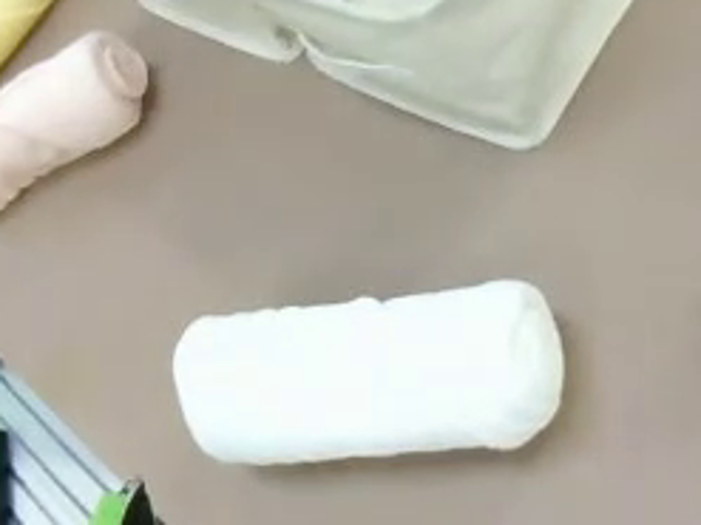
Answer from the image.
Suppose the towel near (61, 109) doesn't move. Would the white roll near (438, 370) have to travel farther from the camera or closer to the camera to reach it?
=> Farther.
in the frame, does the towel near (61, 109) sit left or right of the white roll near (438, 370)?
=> Left.
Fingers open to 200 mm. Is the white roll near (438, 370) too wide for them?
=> No.
